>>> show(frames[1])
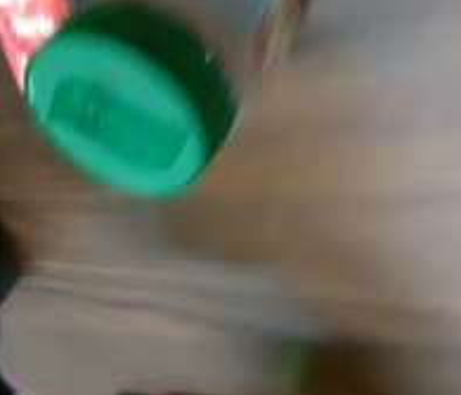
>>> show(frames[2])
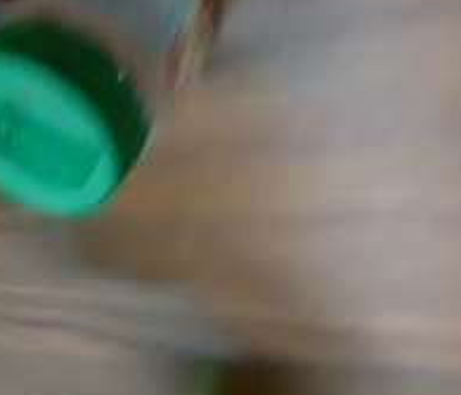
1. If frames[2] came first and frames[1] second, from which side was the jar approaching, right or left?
left
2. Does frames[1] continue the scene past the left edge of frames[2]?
yes
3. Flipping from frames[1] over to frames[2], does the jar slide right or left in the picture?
left
